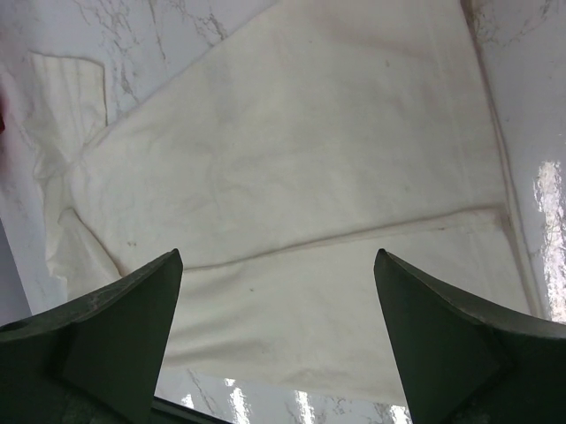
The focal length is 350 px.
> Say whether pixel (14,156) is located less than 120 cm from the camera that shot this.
yes
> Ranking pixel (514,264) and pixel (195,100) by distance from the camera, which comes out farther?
pixel (195,100)
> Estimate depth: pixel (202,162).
35 cm
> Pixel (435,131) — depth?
23 cm
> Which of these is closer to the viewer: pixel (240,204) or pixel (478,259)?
pixel (478,259)
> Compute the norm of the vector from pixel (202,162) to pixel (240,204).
6 cm
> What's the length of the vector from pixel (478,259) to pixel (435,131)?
9 cm
